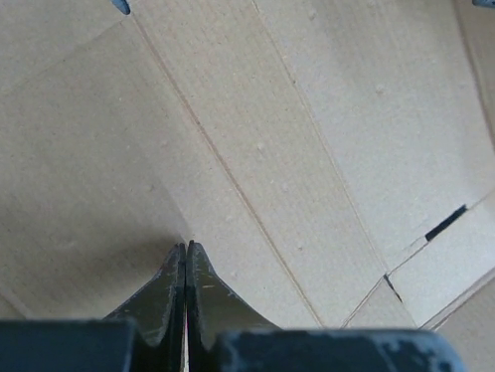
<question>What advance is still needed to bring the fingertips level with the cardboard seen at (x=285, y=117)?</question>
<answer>About 51mm along the axis.</answer>
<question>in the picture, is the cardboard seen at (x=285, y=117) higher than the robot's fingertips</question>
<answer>Yep.</answer>
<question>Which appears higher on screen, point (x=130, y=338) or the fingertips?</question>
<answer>The fingertips are higher in the picture.</answer>
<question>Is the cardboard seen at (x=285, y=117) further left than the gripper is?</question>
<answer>nope</answer>
